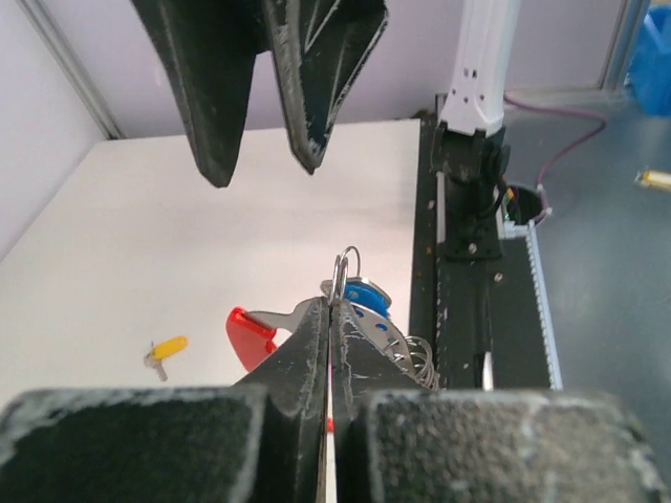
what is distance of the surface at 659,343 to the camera 18.8 in
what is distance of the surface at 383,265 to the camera 24.5 in
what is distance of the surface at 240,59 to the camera 7.3 in
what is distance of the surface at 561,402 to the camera 1.3 in
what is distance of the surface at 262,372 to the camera 3.4 in
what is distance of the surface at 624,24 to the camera 27.9 in
